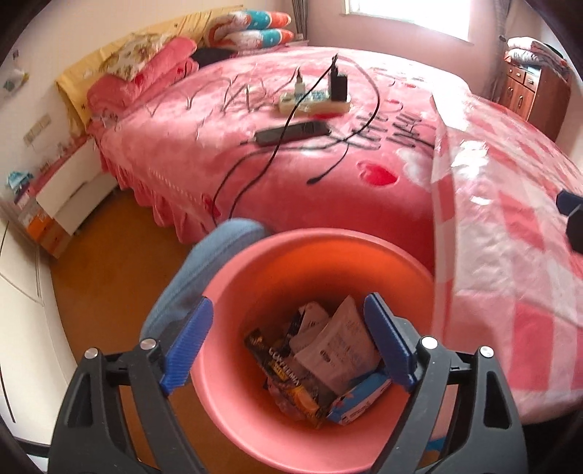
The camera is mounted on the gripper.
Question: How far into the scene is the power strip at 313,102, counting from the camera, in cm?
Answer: roughly 43.7 centimetres

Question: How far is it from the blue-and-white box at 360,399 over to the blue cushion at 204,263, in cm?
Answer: roughly 24.4 centimetres

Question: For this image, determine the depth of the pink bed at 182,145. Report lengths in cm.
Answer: roughly 43.8 centimetres

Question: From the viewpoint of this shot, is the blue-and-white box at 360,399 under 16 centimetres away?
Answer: no

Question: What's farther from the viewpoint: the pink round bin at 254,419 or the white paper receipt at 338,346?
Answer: the white paper receipt

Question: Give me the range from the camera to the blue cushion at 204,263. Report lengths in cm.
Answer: roughly 23.8 centimetres

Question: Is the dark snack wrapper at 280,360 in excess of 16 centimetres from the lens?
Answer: yes

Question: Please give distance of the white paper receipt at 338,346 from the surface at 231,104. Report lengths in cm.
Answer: roughly 63.4 centimetres

